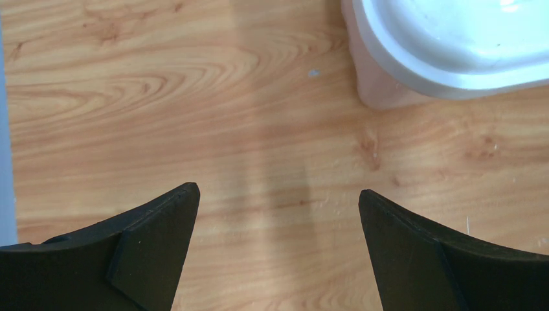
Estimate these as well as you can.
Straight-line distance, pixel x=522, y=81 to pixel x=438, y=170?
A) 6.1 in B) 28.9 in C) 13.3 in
A)
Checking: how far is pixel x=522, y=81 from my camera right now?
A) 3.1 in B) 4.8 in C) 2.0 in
A)
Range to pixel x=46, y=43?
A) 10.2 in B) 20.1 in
A)
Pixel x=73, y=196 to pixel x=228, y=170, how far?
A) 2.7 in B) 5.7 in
B)
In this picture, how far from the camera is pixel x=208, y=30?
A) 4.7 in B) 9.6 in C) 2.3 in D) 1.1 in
B)
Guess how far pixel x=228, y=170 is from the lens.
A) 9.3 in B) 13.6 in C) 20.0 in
A)
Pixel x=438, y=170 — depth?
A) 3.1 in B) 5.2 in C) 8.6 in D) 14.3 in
C)
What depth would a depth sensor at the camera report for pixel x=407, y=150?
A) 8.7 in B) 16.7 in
A)
